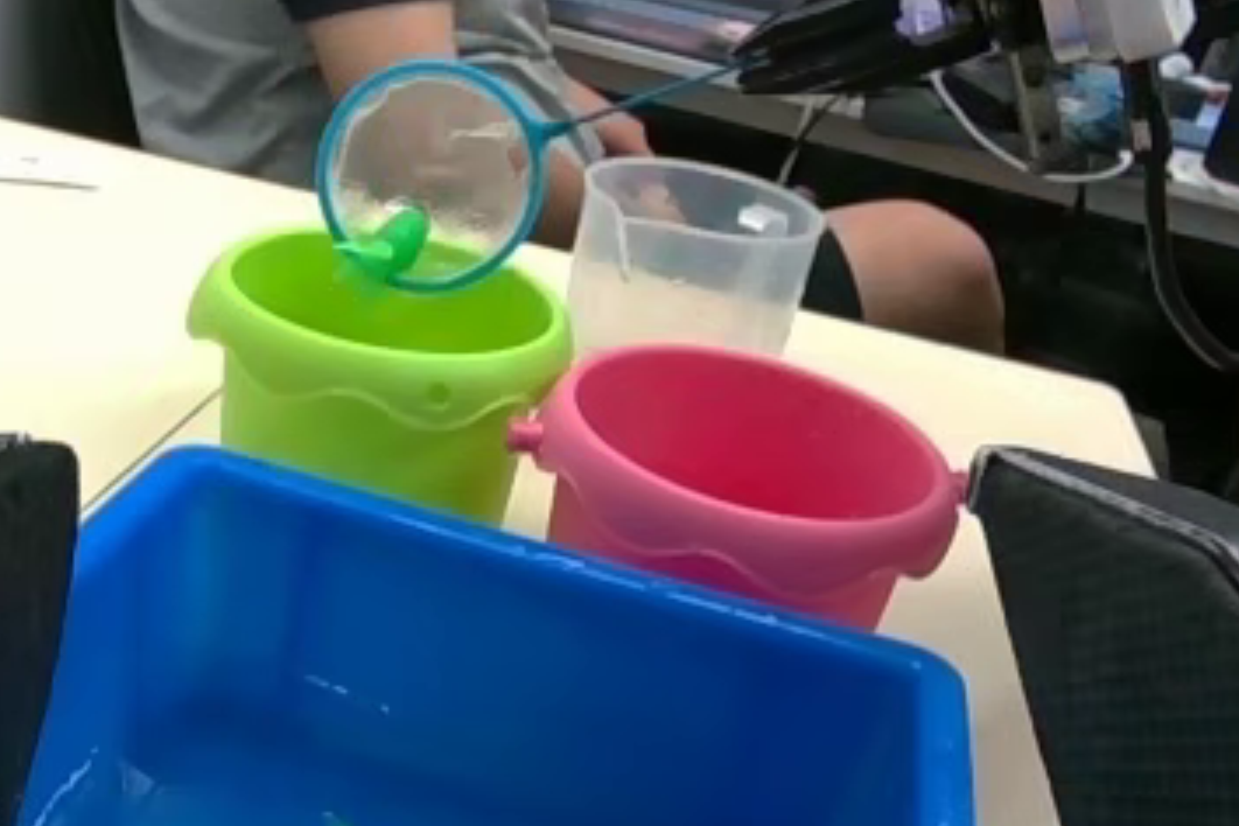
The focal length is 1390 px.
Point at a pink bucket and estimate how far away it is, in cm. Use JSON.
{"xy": [831, 481], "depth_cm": 41.2}
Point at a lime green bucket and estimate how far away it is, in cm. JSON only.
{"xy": [372, 386], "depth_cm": 37.8}
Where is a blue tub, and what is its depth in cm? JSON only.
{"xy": [698, 806], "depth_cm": 32.2}
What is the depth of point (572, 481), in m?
0.36
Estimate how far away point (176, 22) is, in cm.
101.0
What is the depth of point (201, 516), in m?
0.33
